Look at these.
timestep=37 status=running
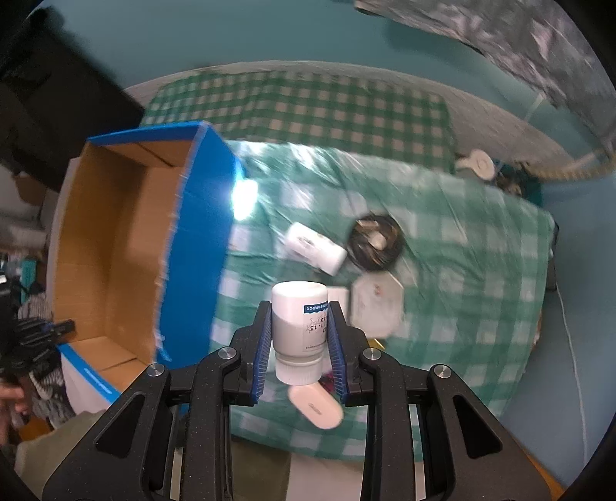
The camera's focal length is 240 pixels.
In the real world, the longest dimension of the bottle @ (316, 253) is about 6 cm.
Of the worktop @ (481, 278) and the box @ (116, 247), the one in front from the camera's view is the worktop.
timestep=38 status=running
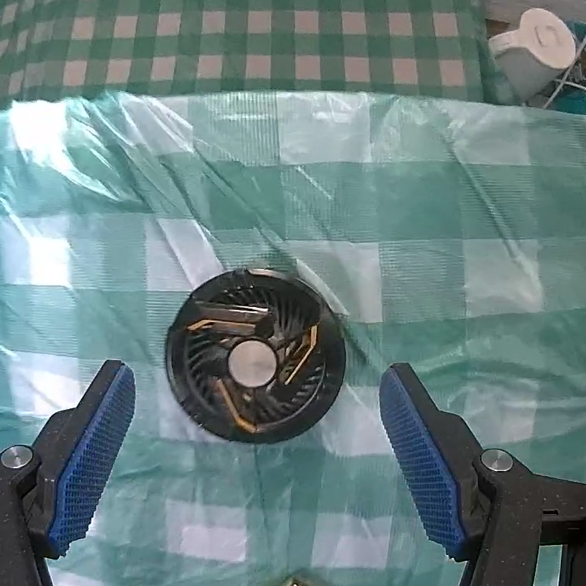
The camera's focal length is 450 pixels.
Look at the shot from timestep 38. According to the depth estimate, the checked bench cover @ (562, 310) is 15 cm from the camera.
